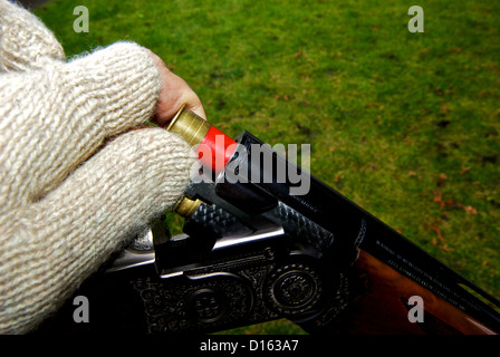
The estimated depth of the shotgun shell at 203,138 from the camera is 0.228 m.
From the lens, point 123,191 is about 0.203 m away.
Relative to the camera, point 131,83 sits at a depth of 0.210 m.
